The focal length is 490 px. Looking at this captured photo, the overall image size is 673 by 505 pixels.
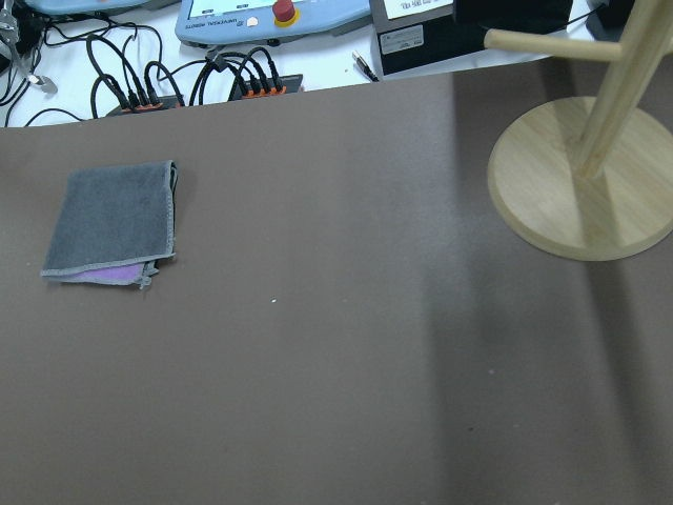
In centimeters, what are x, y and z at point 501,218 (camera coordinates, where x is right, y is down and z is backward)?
(13.4, -2.7, -40.0)

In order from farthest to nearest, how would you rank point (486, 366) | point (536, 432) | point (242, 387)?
1. point (242, 387)
2. point (486, 366)
3. point (536, 432)

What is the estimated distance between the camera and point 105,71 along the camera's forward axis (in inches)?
28.78

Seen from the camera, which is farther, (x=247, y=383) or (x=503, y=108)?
(x=503, y=108)

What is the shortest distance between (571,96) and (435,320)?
23.8 cm

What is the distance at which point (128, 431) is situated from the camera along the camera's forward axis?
395 mm

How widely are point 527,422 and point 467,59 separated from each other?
440 mm

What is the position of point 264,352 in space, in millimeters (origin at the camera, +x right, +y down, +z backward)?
(-60, 83, -397)

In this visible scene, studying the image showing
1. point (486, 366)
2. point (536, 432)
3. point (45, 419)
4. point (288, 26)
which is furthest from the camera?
point (288, 26)

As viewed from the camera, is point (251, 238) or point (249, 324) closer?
point (249, 324)

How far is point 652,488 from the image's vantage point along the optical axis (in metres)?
0.307

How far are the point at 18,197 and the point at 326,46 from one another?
16.28 inches

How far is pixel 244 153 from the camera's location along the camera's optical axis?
0.483 m

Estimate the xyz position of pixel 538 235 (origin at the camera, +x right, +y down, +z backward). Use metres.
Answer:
(0.156, -0.012, -0.377)

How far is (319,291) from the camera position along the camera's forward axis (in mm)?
408

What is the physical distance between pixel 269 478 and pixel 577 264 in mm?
282

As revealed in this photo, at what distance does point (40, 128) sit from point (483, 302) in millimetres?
522

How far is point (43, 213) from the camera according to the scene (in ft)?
1.664

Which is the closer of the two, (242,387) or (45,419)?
(242,387)

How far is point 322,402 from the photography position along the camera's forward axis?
37.1 cm

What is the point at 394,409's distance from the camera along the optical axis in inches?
14.11

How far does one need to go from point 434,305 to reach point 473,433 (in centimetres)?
9.7

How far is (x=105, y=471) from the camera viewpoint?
0.386 meters
